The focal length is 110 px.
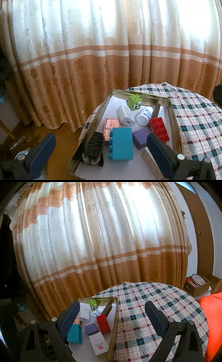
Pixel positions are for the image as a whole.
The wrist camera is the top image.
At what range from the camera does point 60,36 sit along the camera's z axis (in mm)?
584

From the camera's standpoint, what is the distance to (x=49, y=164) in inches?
25.40

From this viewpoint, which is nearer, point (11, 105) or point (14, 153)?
point (14, 153)

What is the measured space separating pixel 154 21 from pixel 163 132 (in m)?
0.556

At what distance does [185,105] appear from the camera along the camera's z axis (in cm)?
35.5

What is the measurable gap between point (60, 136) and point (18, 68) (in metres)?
0.762

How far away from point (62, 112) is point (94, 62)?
1.958ft

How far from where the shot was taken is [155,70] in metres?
0.613

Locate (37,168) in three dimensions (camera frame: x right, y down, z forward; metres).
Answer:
(-0.054, 0.057, 0.051)

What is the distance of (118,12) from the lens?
0.498 m

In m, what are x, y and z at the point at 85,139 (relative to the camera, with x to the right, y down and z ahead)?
(-0.048, 0.096, 0.191)

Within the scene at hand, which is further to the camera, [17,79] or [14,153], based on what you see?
[17,79]

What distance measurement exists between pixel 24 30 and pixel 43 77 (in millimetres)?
428

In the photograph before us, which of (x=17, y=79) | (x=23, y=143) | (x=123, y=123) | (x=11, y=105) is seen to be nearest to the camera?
(x=123, y=123)

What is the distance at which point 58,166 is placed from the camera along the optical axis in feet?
2.102

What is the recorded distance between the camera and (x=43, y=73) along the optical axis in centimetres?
73.7

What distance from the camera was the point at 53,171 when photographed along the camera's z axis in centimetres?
59.6

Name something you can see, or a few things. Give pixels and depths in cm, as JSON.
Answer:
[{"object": "wooden floor", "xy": [61, 159], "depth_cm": 70.6}, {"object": "teal block", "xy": [121, 144], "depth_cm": 18.0}, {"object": "gold metal tray", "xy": [175, 120], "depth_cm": 24.1}]
